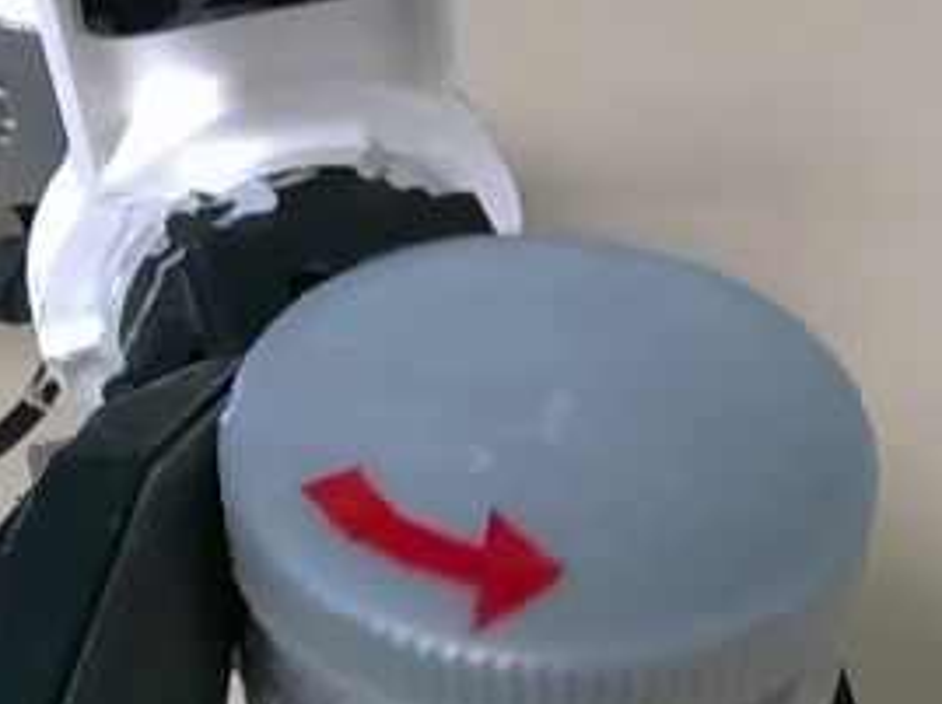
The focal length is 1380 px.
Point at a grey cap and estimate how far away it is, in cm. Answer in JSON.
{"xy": [555, 481], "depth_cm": 10.0}
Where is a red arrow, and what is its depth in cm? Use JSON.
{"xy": [499, 569], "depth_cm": 9.4}
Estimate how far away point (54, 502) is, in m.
0.095
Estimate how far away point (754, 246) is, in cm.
34.3
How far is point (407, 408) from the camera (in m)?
0.105
